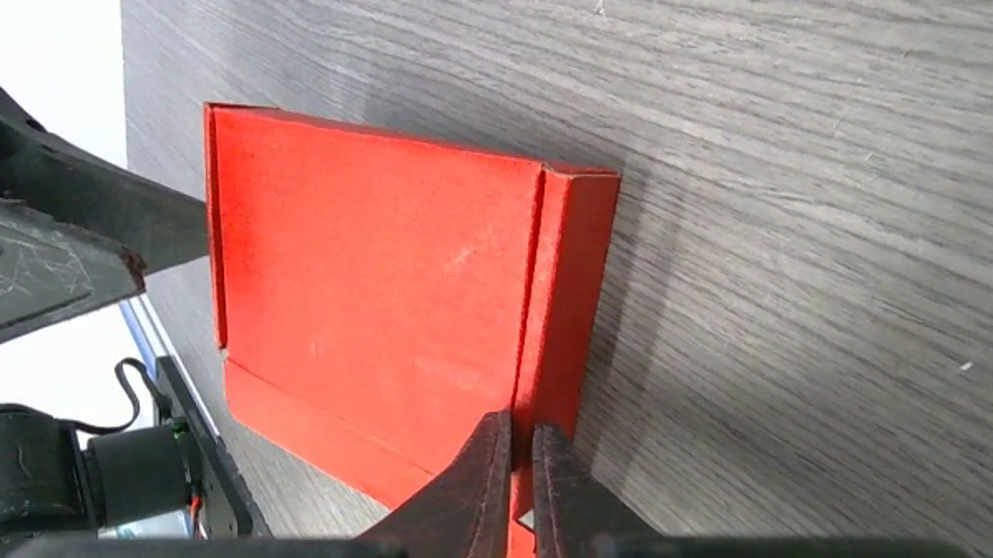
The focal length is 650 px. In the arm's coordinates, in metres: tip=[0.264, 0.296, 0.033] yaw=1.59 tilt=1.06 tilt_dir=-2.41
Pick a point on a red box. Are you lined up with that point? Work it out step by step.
Red box: at (407, 283)
Going straight down, the gripper lands at: (521, 431)
Error right in the image ≈ -0.027 m
Error up in the image ≈ 0.033 m
Image right, in the arm's axes = (cos(yaw), sin(yaw)) = (cos(1.59), sin(1.59)) = (-0.019, 1.000)
Image up, in the arm's axes = (-sin(yaw), cos(yaw)) = (-1.000, -0.019)
Move = error right × image right + error up × image up = -0.027 × (-0.019, 1.000) + 0.033 × (-1.000, -0.019) = (-0.032, -0.028) m
Target = tip + move = (0.264, 0.296) + (-0.032, -0.028) = (0.232, 0.268) m
Distance to move = √((-0.032)² + (-0.028)²) = 0.043 m
Lined up (within 0.02 m)? 0.043 ≥ 0.02, so no
